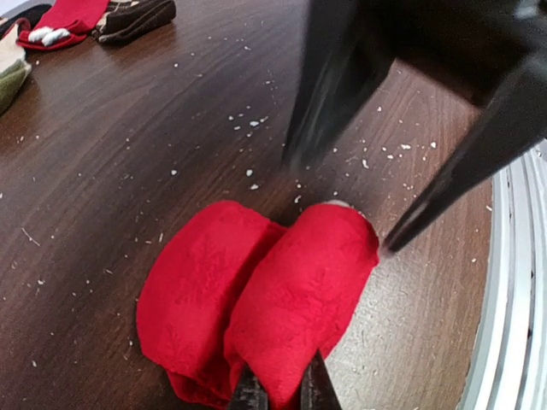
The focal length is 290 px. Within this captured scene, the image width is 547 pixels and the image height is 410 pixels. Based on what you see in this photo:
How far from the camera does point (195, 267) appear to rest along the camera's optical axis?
0.351ft

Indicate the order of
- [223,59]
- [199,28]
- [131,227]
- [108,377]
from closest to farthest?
[108,377] < [131,227] < [223,59] < [199,28]

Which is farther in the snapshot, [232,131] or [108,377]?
[232,131]

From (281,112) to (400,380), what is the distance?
17.5cm

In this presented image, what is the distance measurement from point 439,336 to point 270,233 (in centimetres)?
10.6

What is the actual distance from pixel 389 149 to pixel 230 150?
11.0 centimetres

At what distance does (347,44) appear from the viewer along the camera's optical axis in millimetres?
85

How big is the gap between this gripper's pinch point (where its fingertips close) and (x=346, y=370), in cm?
3.9

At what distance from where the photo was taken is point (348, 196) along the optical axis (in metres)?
0.161

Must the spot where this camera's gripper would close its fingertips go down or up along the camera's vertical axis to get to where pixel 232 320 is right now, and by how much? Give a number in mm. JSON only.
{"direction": "up", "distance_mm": 18}

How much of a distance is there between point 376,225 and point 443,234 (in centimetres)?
5.0

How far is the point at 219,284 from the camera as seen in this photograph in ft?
0.351

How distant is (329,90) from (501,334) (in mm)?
176

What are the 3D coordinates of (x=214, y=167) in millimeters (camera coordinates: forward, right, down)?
(154, -36, -25)

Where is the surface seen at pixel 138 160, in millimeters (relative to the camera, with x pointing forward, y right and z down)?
(147, -80, -30)

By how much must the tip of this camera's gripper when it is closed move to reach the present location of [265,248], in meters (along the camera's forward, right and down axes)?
(0.026, -0.008, -0.037)

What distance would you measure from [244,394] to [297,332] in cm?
2.3

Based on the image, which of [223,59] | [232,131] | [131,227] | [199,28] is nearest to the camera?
[131,227]

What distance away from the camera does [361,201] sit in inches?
6.36

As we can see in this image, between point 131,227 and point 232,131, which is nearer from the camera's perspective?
point 131,227

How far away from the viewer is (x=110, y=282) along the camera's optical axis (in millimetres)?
112

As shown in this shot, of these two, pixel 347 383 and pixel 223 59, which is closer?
pixel 347 383

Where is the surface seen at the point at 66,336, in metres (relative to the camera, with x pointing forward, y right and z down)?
(0.095, -0.096, 0.055)

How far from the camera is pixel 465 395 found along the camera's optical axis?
0.370ft

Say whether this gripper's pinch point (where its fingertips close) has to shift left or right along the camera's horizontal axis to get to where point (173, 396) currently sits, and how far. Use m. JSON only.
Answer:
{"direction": "left", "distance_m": 0.045}

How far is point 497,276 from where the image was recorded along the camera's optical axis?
0.509 ft

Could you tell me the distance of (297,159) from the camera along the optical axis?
11.1 centimetres
